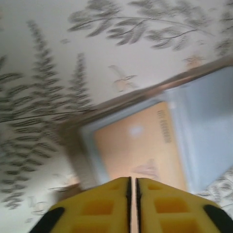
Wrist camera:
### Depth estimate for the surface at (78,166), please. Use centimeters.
Around 12.0 centimetres.

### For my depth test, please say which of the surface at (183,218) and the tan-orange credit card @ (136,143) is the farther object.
The tan-orange credit card @ (136,143).

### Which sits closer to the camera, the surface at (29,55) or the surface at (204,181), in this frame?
The surface at (29,55).

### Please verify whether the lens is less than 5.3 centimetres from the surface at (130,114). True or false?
False.

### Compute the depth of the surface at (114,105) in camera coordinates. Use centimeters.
Around 12.2 centimetres.

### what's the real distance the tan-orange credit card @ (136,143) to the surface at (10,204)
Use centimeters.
Around 8.0 centimetres.

